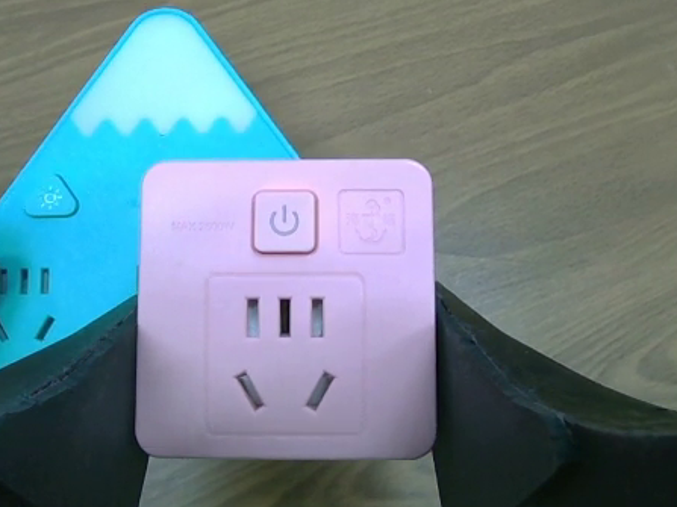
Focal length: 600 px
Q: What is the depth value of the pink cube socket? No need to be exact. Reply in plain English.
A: Roughly 118 mm.
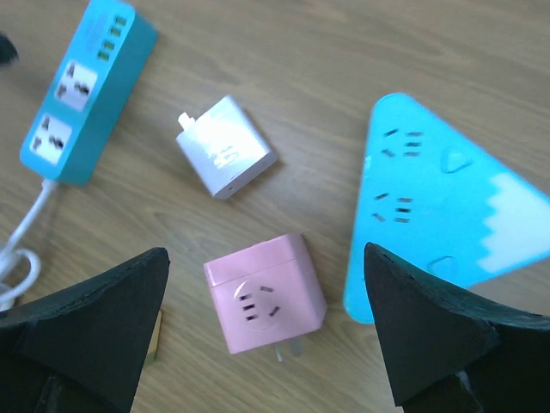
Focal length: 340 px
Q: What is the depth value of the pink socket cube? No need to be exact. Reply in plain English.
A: Roughly 203 mm.
